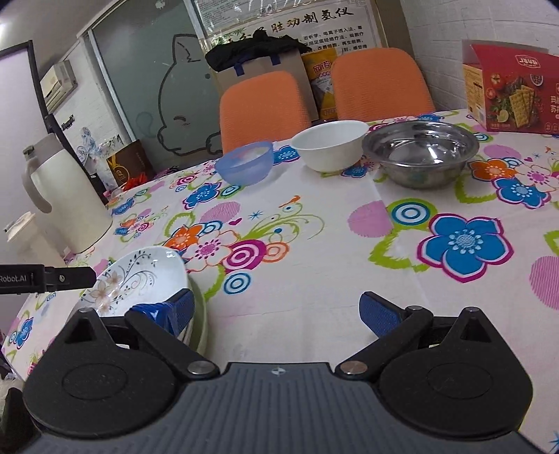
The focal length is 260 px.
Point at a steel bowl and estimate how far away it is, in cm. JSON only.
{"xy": [422, 155], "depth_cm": 28.5}
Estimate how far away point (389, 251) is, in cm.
20.6
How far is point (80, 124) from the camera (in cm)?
155.7
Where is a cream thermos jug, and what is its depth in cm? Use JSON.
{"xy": [57, 185], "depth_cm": 36.5}
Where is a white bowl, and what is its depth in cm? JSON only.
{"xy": [327, 153], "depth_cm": 31.4}
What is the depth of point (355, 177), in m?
0.32
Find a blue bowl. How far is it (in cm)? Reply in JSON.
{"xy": [245, 166], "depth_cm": 36.3}
